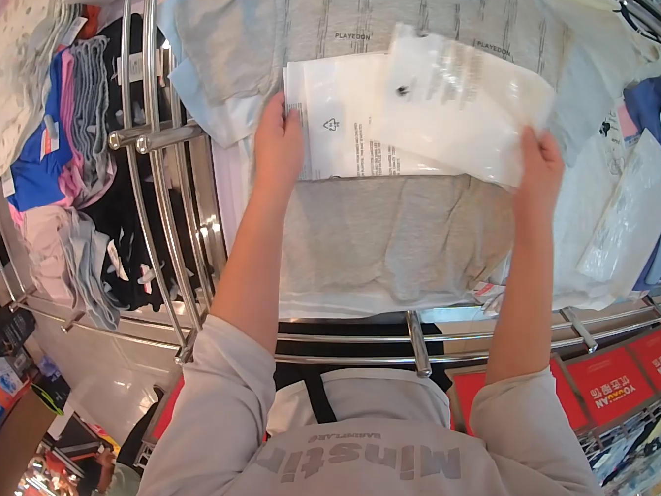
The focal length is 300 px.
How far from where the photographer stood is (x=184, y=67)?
1.104 ft

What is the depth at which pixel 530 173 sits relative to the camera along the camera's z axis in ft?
1.014

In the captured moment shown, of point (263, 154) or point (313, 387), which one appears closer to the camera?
point (263, 154)

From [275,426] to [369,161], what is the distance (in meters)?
0.489

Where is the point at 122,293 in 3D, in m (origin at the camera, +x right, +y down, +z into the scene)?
(-0.382, 0.084, 0.455)

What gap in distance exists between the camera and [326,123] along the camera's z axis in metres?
0.396

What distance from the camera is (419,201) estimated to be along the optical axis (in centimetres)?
45.6

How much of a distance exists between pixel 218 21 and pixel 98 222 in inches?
16.04

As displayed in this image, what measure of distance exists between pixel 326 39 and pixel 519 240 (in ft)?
1.249

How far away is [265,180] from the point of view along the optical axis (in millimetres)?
361

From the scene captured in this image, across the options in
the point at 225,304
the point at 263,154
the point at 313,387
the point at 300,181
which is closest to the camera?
the point at 225,304

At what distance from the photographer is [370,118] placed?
1.280ft

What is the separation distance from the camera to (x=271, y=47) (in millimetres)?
346

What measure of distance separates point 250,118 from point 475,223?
37.4 centimetres

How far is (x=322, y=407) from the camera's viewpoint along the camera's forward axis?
459 mm

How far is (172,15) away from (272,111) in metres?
0.217

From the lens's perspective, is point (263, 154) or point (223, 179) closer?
point (263, 154)

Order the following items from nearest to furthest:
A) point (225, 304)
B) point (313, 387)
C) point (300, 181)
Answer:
point (225, 304), point (300, 181), point (313, 387)

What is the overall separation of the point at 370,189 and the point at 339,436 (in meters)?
0.342

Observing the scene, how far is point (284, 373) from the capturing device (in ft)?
1.839

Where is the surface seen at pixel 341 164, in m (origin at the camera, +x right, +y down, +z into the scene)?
(0.015, -0.118, 0.417)

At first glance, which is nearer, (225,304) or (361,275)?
(225,304)

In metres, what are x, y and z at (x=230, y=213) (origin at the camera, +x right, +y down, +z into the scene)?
(-0.170, -0.059, 0.494)
